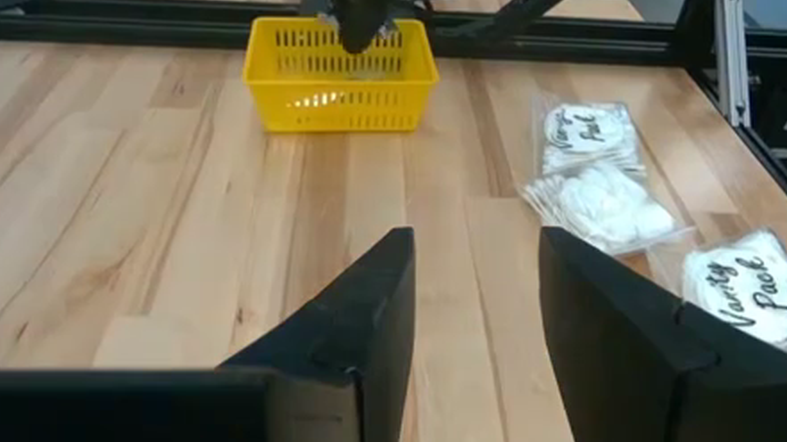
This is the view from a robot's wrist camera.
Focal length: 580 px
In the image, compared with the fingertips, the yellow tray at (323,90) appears higher.
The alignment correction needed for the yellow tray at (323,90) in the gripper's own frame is 96 millimetres to the left and 54 millimetres down.
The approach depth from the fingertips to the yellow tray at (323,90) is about 348 millimetres.
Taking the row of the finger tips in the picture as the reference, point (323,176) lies above it.
